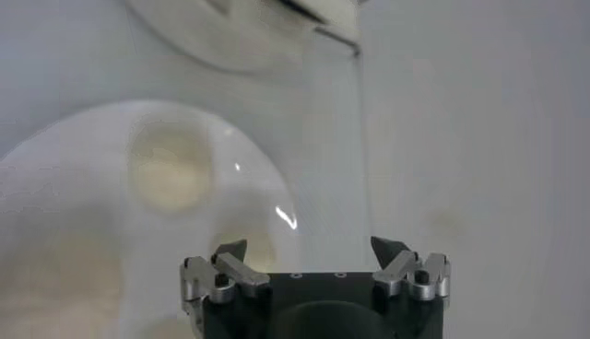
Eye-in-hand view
Q1. what is distance of the spot at pixel (397, 166) to the camera
(Unit: cm) Roughly is fine. Number only.
A1. 55

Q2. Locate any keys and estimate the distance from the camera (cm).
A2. not in the image

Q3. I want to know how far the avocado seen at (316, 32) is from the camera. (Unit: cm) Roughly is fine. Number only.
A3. not visible

Q4. Estimate, in the real 3D scene, the distance from the spot at pixel (39, 281) to the spot at pixel (355, 146). (Unit: cm) Roughly is fine. Number only.
A4. 47

Q5. Of the spot at pixel (336, 96) and the cream-white dough buns seen at (168, 168), which is a longer way from the camera?
A5. spot at pixel (336, 96)

